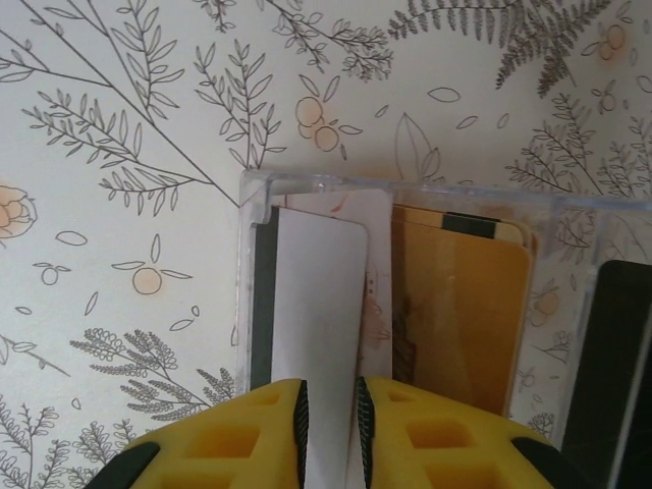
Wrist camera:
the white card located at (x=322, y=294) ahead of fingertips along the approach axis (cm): 1.5
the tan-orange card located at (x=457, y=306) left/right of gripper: right
